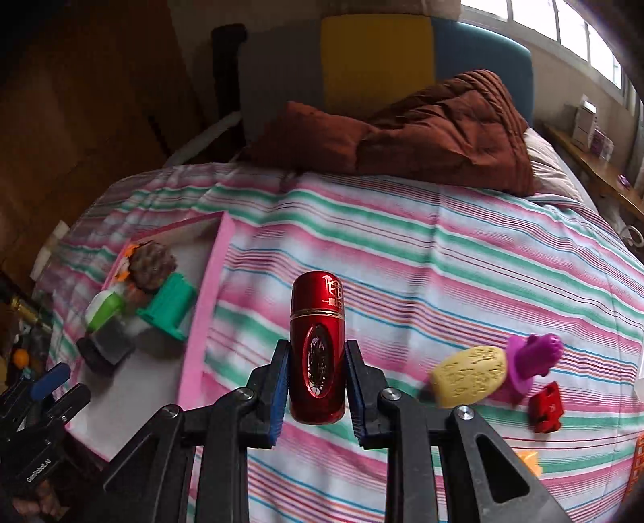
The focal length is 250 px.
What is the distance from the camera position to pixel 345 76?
0.617 metres

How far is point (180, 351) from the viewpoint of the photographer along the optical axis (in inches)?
8.18

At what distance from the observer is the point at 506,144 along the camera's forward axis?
0.267m

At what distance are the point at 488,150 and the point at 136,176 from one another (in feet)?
3.014

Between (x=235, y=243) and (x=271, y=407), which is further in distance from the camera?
(x=235, y=243)

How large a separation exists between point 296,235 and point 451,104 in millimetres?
391

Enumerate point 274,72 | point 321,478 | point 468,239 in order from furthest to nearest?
point 274,72, point 468,239, point 321,478

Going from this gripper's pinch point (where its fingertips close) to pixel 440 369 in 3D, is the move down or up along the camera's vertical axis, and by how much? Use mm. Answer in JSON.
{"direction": "down", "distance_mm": 30}

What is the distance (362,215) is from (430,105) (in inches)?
12.39

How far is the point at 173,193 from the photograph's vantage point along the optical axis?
42.2cm

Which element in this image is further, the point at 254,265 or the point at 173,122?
the point at 173,122

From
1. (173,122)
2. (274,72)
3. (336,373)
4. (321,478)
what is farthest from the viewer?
(173,122)

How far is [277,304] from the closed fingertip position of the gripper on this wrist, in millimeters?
104

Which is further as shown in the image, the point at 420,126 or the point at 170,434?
the point at 420,126

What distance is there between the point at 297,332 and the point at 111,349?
219 mm

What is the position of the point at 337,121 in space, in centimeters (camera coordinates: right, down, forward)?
(3.0, -23.5, 30.9)

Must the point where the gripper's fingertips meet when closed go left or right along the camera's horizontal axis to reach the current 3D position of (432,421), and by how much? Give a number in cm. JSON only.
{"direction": "right", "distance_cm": 3.8}

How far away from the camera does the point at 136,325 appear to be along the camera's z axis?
0.235 metres

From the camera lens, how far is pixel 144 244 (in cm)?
23.7

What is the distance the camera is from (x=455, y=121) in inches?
12.03

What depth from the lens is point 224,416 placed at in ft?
0.215

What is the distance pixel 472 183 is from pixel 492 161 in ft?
0.171

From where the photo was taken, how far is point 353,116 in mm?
721

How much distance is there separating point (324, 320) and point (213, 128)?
963 millimetres

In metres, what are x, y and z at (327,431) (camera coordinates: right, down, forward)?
(0.008, 0.111, 0.159)

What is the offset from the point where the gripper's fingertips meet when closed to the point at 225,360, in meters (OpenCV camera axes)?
(-0.078, 0.030, 0.062)

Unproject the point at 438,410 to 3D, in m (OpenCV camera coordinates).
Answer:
(0.043, 0.046, 0.071)
